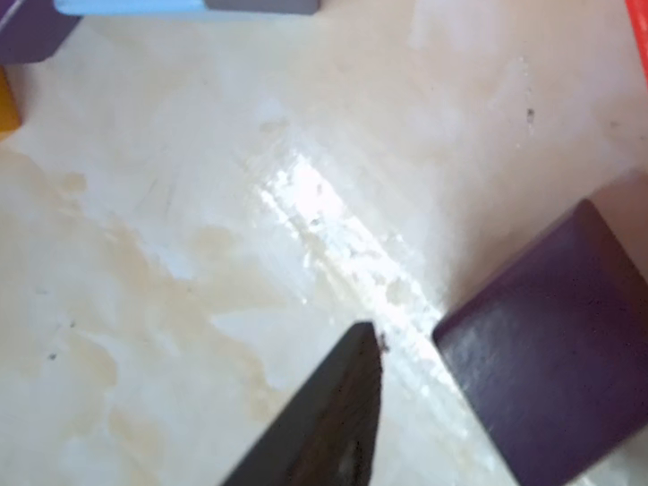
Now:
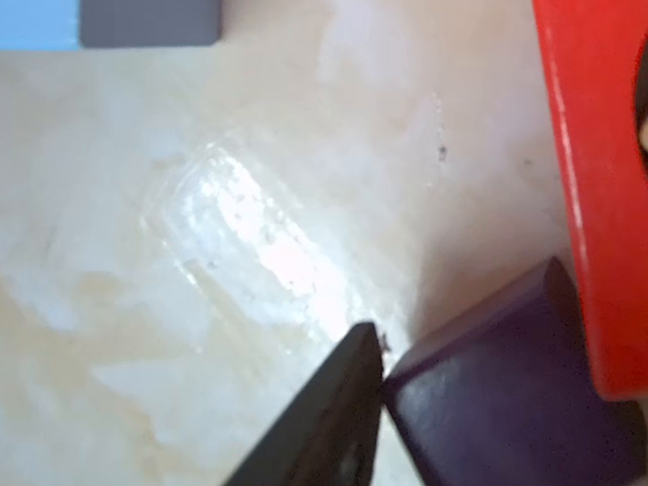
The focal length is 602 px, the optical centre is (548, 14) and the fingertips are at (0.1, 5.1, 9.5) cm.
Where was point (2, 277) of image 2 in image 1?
[129, 230]
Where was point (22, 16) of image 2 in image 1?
out of view
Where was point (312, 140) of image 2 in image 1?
[406, 103]
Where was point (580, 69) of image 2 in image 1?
out of view
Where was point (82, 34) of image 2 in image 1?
out of view
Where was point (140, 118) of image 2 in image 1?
[249, 84]
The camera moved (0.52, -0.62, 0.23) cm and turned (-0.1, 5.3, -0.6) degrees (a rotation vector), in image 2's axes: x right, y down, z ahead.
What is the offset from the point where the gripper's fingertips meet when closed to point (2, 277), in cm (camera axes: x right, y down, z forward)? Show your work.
Same point in image 1: (129, 230)
Lens distortion: small
Corrected for the turn = (129, 230) rotated by (0.1, -5.3, 0.6) degrees = (38, 240)
Parallax in y = 240 − 277 = -37 px
Pixels from centre = 240 − 14 = 226 px
Depth = (focal length × move down − pixels from centre × move ahead) ÷ parallax = (602 × (-0.62) − 226 × 0.23) ÷ (-37) = (-373.24 − 51.98) ÷ (-37) = -425.22 ÷ (-37) = 11.5 cm
Right of the camera ≈ -10.5 cm
Down from the camera ≈ 4.7 cm
From the fingertips = (right, down, depth) − fingertips = (-10.5, 4.7, 11.5) − (0.1, 5.1, 9.5) = (-10.6, -0.4, 2.0) cm
Between the fingers? no
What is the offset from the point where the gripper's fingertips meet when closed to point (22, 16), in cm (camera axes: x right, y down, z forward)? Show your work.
Same point in image 1: out of view, so can't triangulate
Depth ≈ 8.7 cm
Right of the camera = (x − centre x) × depth ÷ focal length = (22 − 548) × 8.7 ÷ 602 = -7.6 cm
Down from the camera = (y − centre y) × depth ÷ focal length = (16 − 14) × 8.7 ÷ 602 = 0.0 cm
From the fingertips = (right, down, depth) − fingertips = (-7.6, 0.0, 8.7) − (0.1, 5.1, 9.5) = (-7.7, -5.1, -0.8) cm
Between the fingers? no
